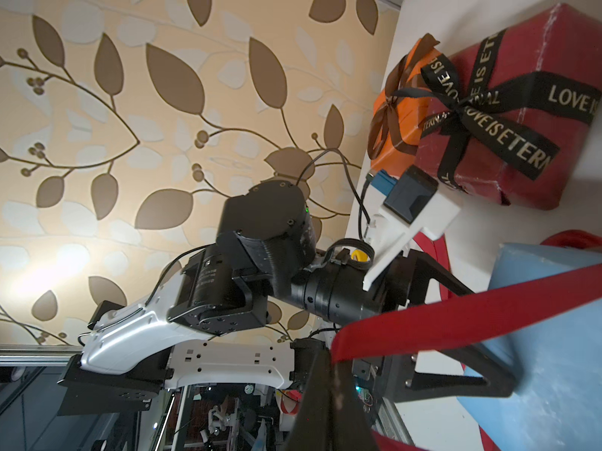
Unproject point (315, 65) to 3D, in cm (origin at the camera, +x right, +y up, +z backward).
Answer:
(4.2, 39.9, -66.9)

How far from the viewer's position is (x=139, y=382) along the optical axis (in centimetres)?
37.7

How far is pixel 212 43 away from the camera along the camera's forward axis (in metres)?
0.625

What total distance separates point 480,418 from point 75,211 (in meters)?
0.880

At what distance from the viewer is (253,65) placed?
649 mm

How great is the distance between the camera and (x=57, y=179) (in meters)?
0.667

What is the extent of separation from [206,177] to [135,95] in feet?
0.743

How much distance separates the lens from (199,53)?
2.058 feet

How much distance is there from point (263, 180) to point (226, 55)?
0.297 metres

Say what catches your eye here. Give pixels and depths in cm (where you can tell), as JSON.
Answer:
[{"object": "red ribbon", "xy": [467, 311]}, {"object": "dark red box", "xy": [554, 47], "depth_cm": 16.7}, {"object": "satin black ribbon", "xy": [561, 99], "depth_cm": 17.3}, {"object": "leaf-patterned wallpaper", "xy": [44, 279], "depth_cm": 73.5}]

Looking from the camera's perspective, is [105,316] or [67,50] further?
[67,50]

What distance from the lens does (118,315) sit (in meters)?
0.339

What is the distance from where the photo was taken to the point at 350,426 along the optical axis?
0.202 feet

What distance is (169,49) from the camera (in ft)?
2.026

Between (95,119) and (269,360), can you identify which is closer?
(269,360)

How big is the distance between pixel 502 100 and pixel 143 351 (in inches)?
17.91

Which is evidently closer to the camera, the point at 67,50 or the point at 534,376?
the point at 534,376

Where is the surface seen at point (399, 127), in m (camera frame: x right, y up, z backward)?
(0.144, 0.133, -0.353)
